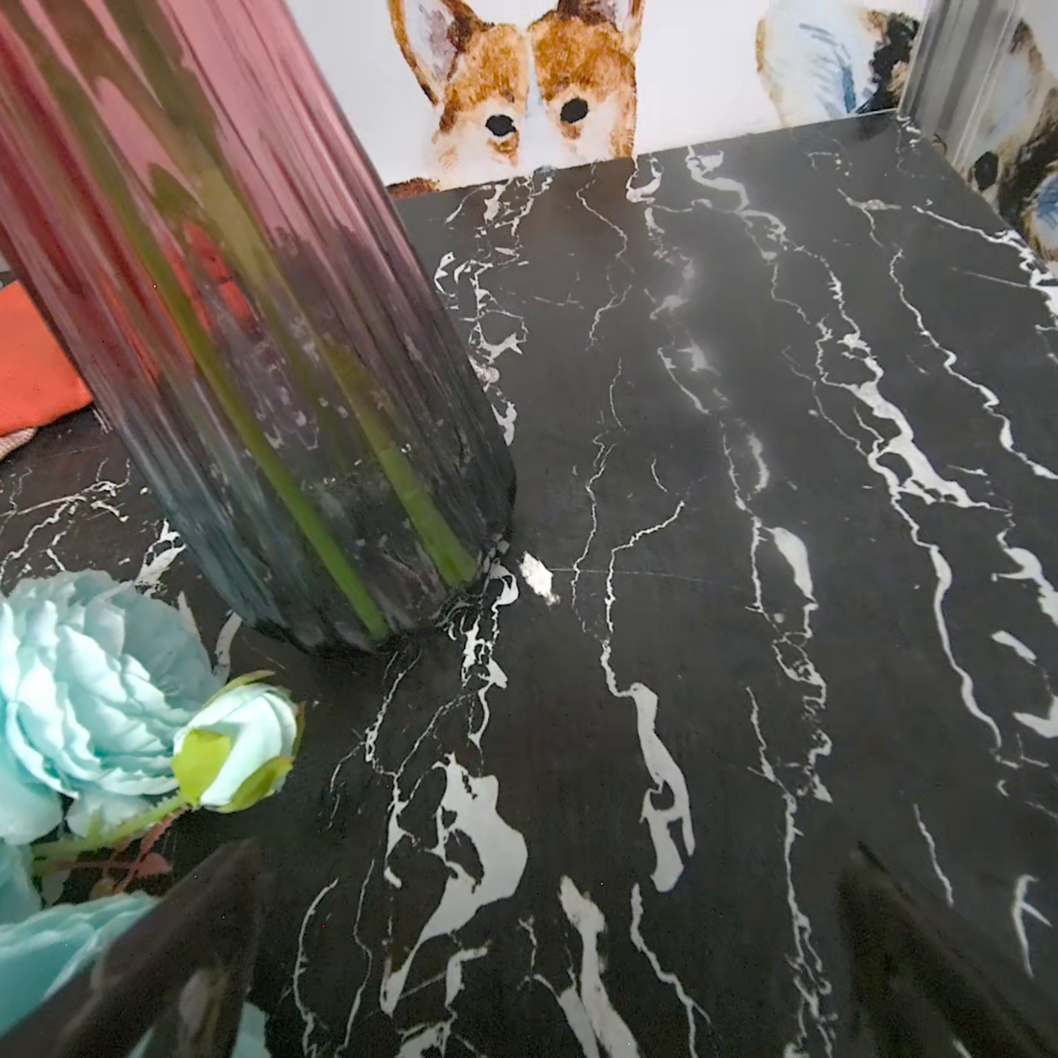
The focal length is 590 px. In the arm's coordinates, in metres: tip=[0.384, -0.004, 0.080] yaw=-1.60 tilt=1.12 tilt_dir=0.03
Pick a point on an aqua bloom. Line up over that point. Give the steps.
Aqua bloom: at (78, 666)
Spot straight below the gripper: (588, 927)
Error right in the picture ≈ -0.110 m
Error up in the picture ≈ 0.042 m
Picture right, in the arm's axes = (cos(yaw), sin(yaw)) = (cos(-1.60), sin(-1.60)) = (-0.029, -1.000)
Picture up, in the arm's axes = (-sin(yaw), cos(yaw)) = (1.000, -0.029)
Move = error right × picture right + error up × picture up = -0.110 × (-0.029, -1.000) + 0.042 × (1.000, -0.029) = (0.045, 0.109) m
Goal = tip + move = (0.384, -0.004) + (0.045, 0.109) = (0.429, 0.105) m
Distance to move = √(0.045² + 0.109²) = 0.118 m
Lined up before moving (within 0.02 m)? 0.118 ≥ 0.02, so no
